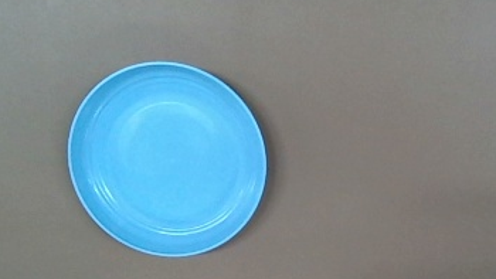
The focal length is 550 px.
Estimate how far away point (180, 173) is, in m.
0.571
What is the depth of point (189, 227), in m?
0.585
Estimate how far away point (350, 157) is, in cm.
57.8
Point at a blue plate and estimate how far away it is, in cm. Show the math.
Location: (167, 162)
Opposite edges: (68, 159), (265, 159)
Size in the image = 265 - 68 = 197 px
Real size ~ 19.8 cm
Depth = focal length * real size / size in the image = 550 * 19.8 / 197 = 55.3 cm
